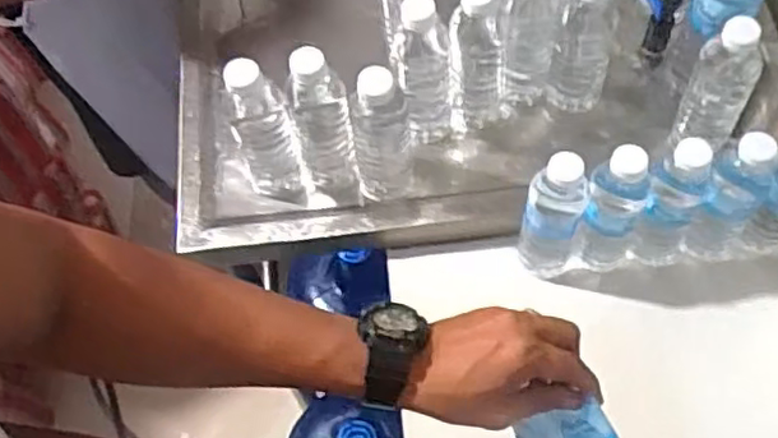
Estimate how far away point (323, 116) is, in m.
0.751
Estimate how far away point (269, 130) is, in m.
0.743
